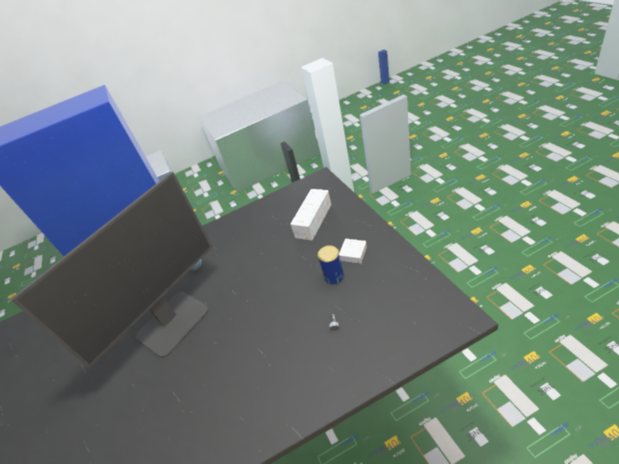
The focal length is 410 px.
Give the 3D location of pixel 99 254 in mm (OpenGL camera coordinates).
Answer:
(-565, -61, -1061)

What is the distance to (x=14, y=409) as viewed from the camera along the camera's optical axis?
4.027 ft

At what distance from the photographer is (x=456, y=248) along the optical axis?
2546 millimetres

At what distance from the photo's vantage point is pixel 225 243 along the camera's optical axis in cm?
159.3

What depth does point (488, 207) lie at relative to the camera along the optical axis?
274.6 cm

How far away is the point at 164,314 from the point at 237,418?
0.44m

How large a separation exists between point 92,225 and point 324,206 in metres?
1.41

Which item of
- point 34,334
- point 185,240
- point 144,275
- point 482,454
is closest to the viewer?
point 144,275

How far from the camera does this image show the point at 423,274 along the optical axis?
129.1 centimetres

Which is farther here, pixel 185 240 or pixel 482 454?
pixel 482 454

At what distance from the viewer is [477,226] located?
264.4cm

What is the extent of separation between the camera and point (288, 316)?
1.28m

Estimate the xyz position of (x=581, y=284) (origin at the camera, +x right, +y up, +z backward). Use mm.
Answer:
(1426, -277, -2205)

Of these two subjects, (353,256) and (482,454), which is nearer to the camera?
(353,256)

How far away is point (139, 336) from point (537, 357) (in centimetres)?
178.3

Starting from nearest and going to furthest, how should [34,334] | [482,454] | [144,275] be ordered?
[144,275]
[34,334]
[482,454]

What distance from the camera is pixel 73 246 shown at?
2202mm

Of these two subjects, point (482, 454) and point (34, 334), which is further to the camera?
point (482, 454)

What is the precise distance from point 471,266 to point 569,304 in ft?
1.65

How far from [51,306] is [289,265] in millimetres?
734

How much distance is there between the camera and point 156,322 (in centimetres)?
135.6

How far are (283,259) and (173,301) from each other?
0.42 meters

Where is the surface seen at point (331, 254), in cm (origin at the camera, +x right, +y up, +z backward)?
(6.7, -7.1, -126.2)
